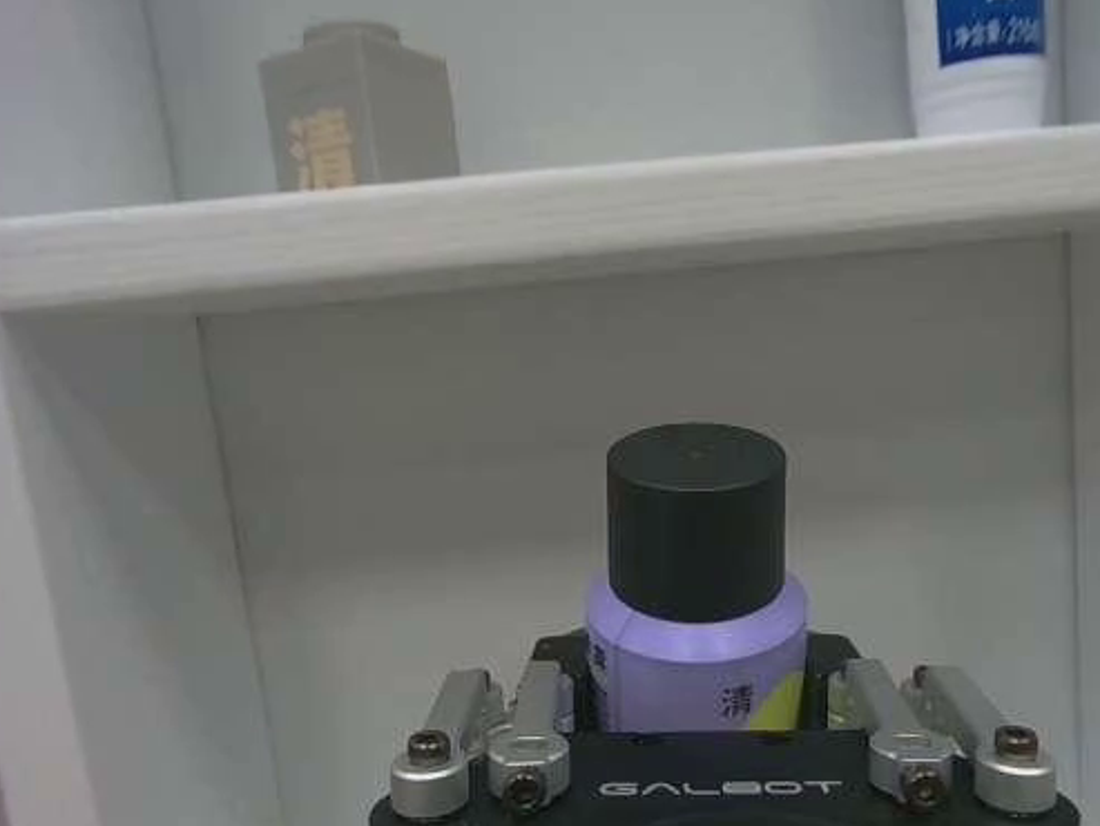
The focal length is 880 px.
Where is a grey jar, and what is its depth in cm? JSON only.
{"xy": [355, 112], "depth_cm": 20.1}
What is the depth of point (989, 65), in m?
0.22
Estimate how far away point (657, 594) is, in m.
0.17
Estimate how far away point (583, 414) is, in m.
0.27
